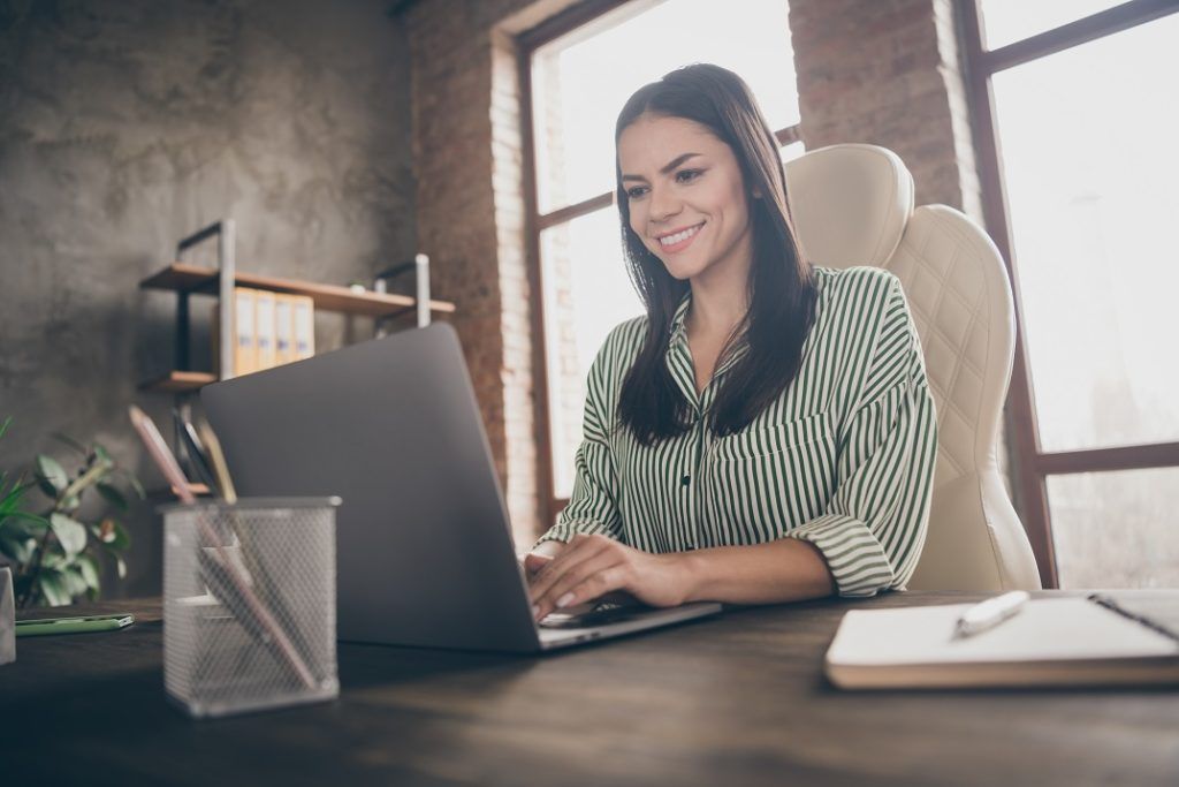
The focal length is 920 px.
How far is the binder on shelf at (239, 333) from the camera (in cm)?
351.2
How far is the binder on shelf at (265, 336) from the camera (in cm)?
357.8
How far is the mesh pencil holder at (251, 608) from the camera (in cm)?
53.5
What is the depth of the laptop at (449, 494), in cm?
66.6
